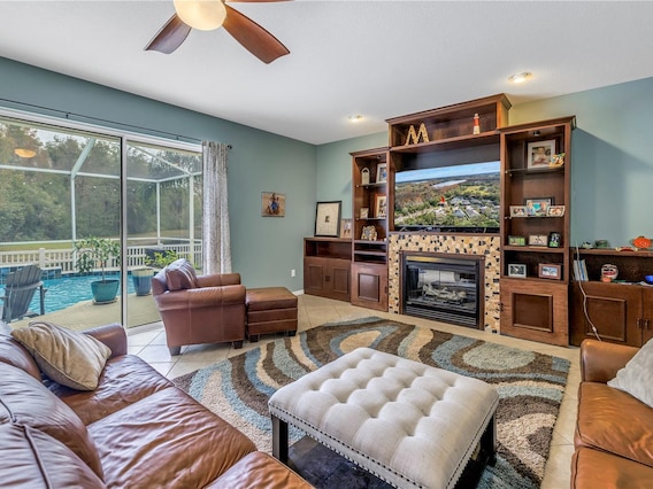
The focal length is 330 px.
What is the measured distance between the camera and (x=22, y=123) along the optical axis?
9.69 feet

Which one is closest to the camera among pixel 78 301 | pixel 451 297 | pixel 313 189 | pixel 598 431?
pixel 598 431

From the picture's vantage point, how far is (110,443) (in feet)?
3.97

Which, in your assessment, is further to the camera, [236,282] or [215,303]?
[236,282]

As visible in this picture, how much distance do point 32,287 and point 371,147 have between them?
187 inches

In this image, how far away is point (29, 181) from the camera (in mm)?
3031

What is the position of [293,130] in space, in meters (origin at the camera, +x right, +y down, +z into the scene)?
(-0.52, -1.77, 5.06)

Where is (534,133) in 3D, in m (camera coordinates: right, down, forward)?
(2.23, -1.20, 3.64)

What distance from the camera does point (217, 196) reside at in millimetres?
4303

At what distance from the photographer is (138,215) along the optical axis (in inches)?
148

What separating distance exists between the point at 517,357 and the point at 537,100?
2.94m

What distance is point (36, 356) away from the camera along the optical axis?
58.6 inches

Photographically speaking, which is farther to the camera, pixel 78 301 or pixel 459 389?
pixel 78 301

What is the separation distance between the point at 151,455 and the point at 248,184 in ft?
13.6

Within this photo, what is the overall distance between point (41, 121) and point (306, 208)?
3.75 metres

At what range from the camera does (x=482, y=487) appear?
155 centimetres

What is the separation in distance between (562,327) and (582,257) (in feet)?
2.62

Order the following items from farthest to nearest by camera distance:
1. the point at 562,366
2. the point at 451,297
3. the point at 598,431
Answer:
the point at 451,297 > the point at 562,366 > the point at 598,431

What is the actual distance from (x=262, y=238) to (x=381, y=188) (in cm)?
202

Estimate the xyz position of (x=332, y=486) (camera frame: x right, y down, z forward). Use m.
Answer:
(0.03, 1.13, 1.53)

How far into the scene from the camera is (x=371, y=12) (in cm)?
224

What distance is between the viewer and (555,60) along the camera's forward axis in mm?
2959

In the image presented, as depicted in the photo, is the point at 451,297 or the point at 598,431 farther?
the point at 451,297
